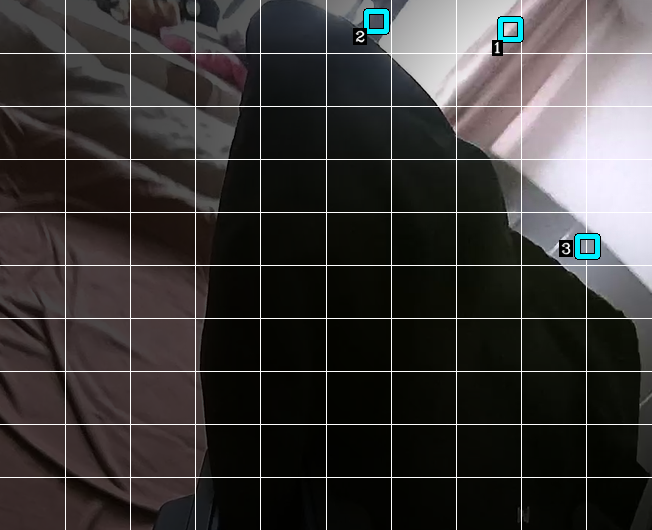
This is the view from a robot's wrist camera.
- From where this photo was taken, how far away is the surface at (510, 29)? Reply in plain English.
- The z-distance from the camera to the surface at (510, 29) is 5.3 ft.
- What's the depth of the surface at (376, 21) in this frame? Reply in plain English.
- From where the picture was taken, the surface at (376, 21) is about 6.3 ft away.
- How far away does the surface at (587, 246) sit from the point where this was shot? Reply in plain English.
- Relative to the camera, the surface at (587, 246) sits at a depth of 5.3 ft.
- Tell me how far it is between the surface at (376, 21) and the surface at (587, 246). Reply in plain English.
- The surface at (587, 246) lies at a distance from the surface at (376, 21) of about 4.3 ft.
